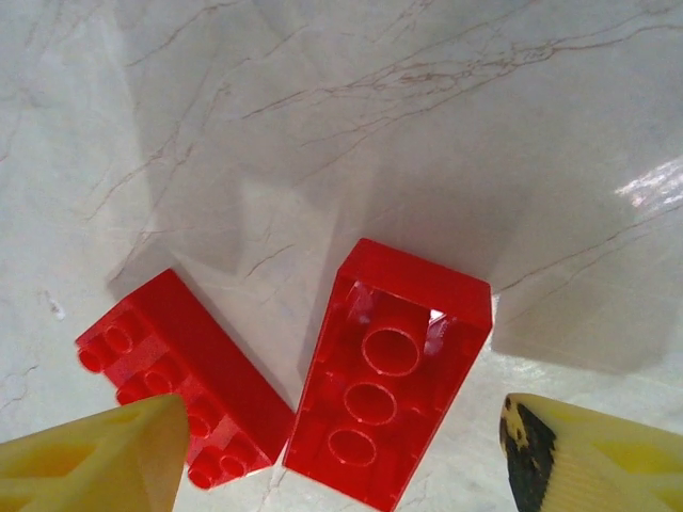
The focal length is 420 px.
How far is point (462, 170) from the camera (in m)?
0.091
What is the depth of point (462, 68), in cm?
8.3
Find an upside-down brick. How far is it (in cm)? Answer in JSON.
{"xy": [395, 389], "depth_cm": 9.3}
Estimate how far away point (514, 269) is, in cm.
9.6
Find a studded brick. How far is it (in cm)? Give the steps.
Position in the image: (176, 373)
Opposite edges: (116, 304), (257, 470)
Span in pixels = √((257 − 116)² + (470 − 304)²) = 218 px
Physical span ≈ 6.2 cm
Depth = focal length × physical span ÷ span in pixels = 420 × 6.2 ÷ 218 = 11.9 cm
